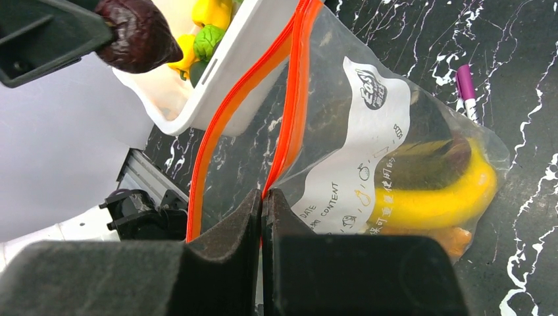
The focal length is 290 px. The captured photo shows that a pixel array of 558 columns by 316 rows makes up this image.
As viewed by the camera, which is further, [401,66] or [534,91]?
[401,66]

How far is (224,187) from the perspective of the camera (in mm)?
515

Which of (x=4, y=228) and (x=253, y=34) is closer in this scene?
(x=253, y=34)

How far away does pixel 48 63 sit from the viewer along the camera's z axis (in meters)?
0.183

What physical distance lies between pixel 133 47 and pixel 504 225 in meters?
0.358

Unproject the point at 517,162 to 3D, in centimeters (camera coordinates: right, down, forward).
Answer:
(24.0, 0.2, 28.4)

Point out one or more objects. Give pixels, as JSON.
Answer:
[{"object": "zipper", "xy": [293, 99]}]

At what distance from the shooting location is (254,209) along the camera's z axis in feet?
0.376

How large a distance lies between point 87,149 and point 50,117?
102 mm

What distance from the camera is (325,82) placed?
0.145m

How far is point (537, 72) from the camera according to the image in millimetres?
289

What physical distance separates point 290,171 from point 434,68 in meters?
0.304

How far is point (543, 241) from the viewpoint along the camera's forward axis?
0.263 m

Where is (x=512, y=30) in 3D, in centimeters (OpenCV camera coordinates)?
(25.6, -14.3, 30.9)

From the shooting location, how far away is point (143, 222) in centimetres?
43.5

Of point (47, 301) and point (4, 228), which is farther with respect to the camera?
point (4, 228)

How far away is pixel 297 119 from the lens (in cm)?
13.1

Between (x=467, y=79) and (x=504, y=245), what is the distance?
7.01 inches
